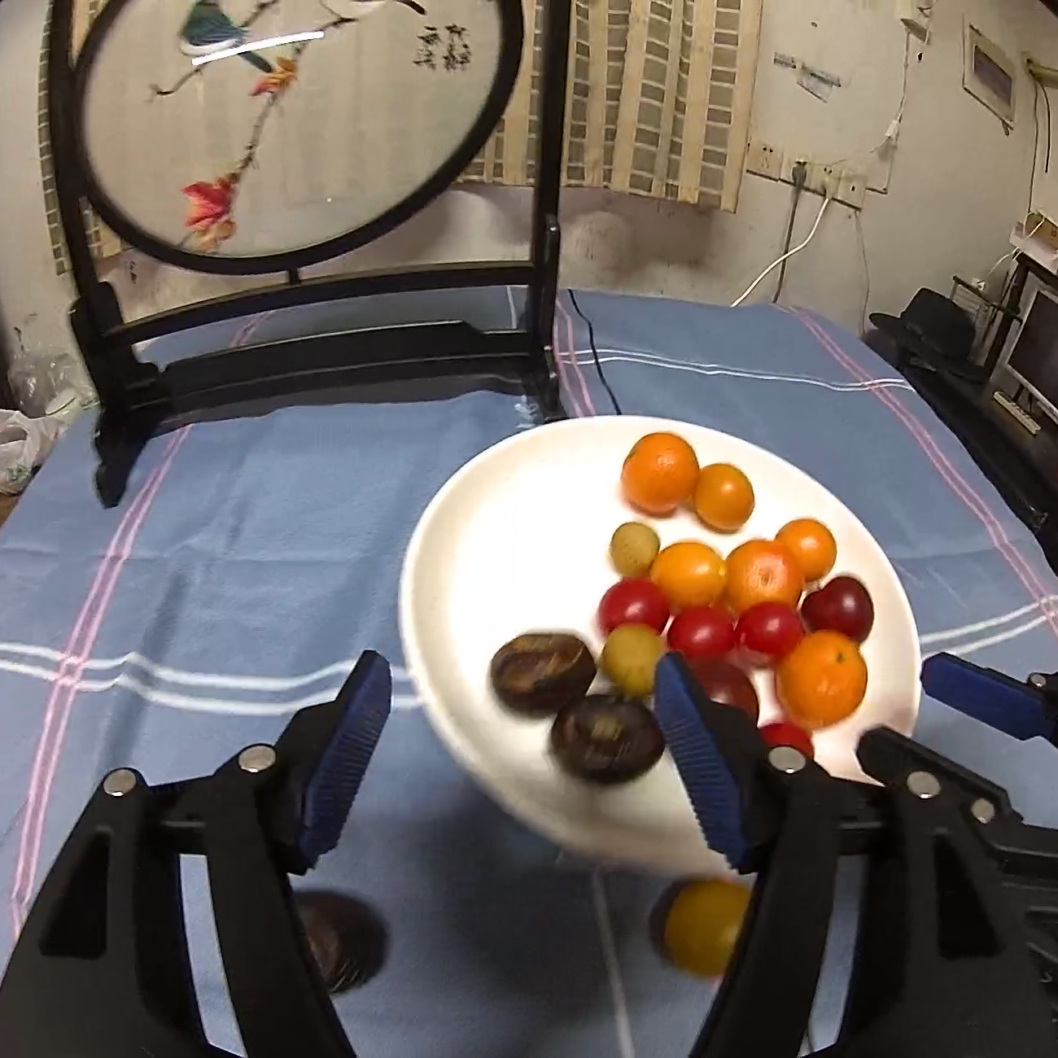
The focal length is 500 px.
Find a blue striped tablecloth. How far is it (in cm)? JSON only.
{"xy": [219, 553], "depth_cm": 25.2}
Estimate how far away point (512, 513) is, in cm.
26.4
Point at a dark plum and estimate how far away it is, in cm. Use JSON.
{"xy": [837, 607], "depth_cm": 19.9}
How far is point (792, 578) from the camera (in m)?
0.213
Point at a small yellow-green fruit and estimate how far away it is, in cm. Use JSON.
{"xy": [631, 657], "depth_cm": 18.5}
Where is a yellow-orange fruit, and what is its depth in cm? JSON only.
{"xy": [702, 926], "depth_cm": 11.7}
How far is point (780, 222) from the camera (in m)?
0.838
